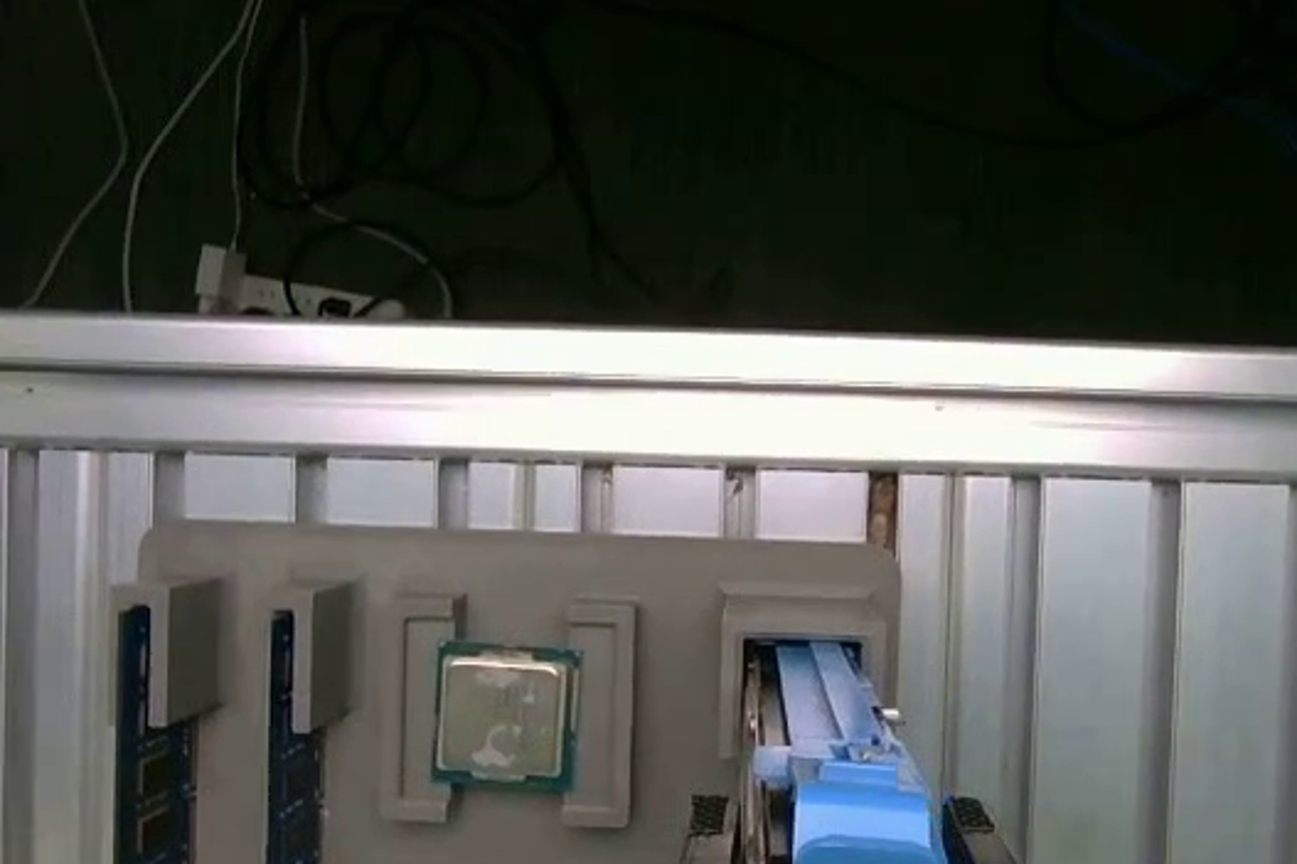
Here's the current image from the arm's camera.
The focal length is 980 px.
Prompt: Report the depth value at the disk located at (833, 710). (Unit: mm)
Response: 172 millimetres

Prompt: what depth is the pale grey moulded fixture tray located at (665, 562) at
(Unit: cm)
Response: 26 centimetres

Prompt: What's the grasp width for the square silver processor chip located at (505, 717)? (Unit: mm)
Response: 36 millimetres

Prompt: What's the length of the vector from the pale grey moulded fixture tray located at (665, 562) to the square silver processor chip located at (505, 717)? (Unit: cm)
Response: 6 centimetres

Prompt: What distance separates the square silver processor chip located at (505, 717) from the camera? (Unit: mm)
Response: 249 millimetres

